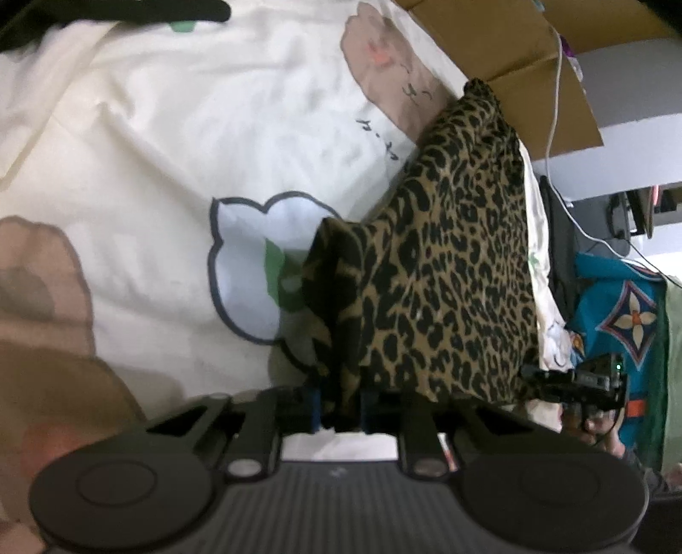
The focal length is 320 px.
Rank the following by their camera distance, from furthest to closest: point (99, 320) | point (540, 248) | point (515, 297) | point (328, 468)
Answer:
point (540, 248), point (515, 297), point (99, 320), point (328, 468)

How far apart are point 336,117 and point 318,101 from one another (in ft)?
0.054

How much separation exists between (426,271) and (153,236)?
169mm

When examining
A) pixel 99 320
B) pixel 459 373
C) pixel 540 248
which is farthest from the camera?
pixel 540 248

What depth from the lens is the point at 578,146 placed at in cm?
43.2

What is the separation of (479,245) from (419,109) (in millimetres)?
143

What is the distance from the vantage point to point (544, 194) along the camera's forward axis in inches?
20.70

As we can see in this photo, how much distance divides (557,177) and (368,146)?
59.3cm

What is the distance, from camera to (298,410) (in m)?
0.093

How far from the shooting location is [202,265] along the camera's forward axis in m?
0.120

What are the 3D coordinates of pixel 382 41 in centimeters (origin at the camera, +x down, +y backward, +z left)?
(-25.4, -23.7, -4.5)

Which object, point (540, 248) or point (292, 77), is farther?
point (540, 248)

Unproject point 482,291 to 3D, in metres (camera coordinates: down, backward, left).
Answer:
(-0.005, -0.275, -0.135)

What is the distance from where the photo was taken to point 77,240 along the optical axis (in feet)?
0.284

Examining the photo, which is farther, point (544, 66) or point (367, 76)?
point (544, 66)

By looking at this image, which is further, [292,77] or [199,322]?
[292,77]

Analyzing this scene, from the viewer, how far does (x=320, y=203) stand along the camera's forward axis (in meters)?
0.166

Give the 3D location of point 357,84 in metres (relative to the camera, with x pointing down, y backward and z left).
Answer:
(-0.162, -0.202, -0.015)

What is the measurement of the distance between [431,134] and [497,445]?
0.846 ft

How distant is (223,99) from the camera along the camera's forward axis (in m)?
0.132

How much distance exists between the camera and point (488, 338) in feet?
0.864

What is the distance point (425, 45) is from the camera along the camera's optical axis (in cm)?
30.8

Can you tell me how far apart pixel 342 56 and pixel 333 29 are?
35 millimetres
